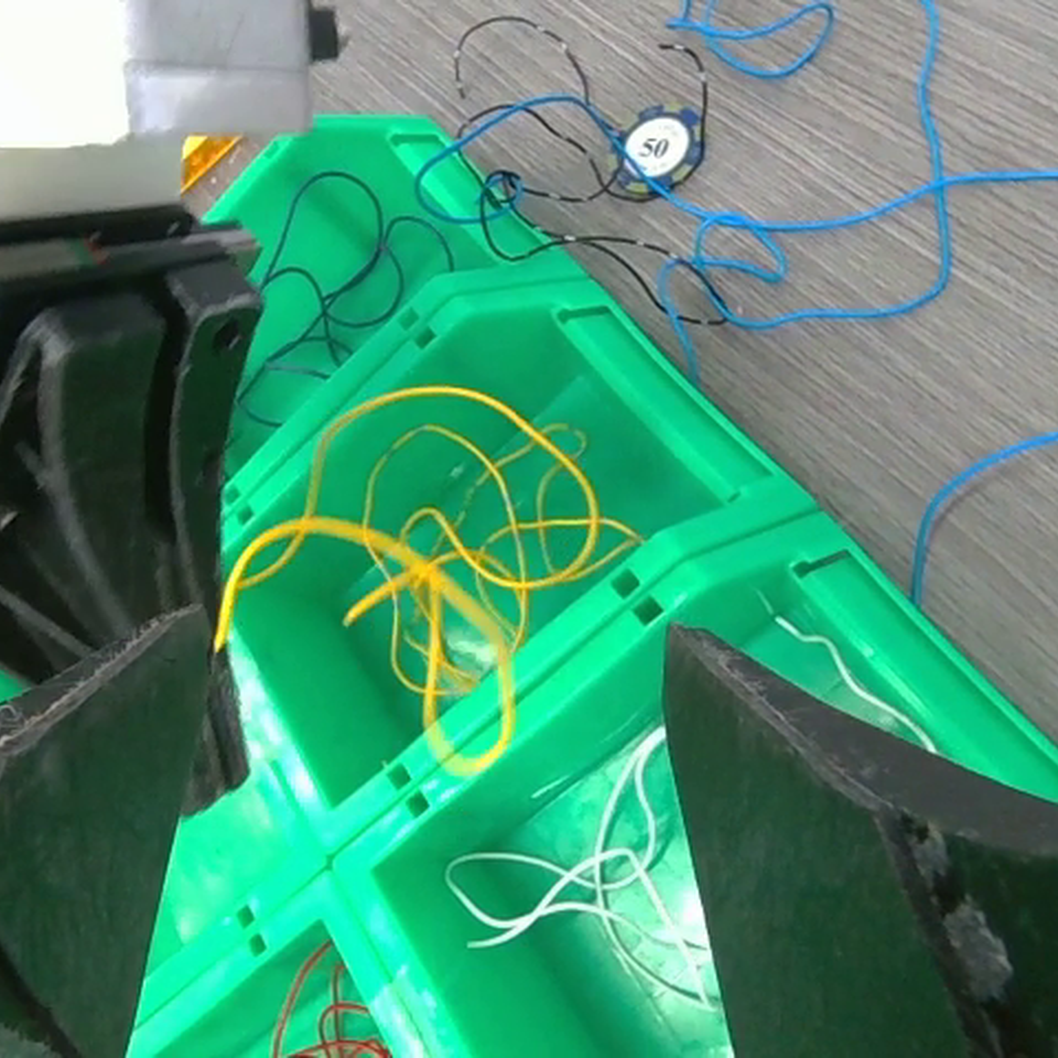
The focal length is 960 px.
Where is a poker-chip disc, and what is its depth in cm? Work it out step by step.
Pixel: (662, 142)
Opposite edges: (627, 148), (701, 159)
Size in pixels = sqrt((701 - 627)^2 + (159 - 148)^2) = 75 px
Physical size ≈ 3.1 cm
Depth = focal length * physical size / size in pixels = 960 * 3.1 / 75 = 39.7 cm
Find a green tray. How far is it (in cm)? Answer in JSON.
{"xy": [538, 342], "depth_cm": 34.5}
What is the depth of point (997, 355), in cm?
30.9
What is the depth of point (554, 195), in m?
0.399
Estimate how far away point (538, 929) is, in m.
0.328
